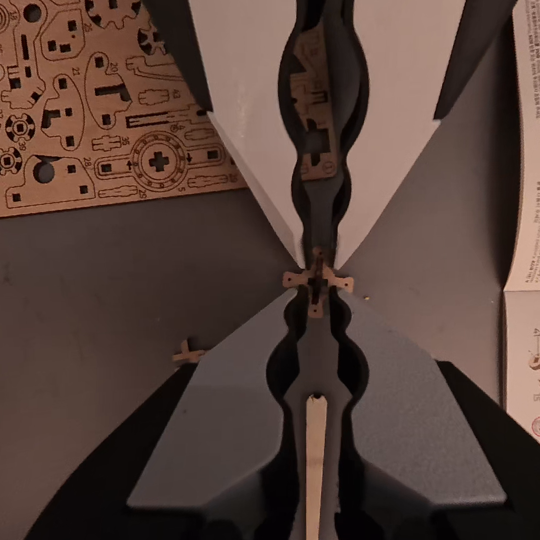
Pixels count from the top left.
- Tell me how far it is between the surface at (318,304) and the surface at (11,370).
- Around 13.7 cm.
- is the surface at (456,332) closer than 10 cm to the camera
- No
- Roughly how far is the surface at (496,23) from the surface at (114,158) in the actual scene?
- That's roughly 14.7 cm.
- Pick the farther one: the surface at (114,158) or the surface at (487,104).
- The surface at (114,158) is further.
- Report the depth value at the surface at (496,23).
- Close to 8.8 cm.
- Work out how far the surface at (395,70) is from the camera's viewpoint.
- I'd say 9.7 cm.
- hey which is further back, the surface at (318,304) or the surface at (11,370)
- The surface at (11,370), by depth.
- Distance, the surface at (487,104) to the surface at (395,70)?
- approx 8.5 cm
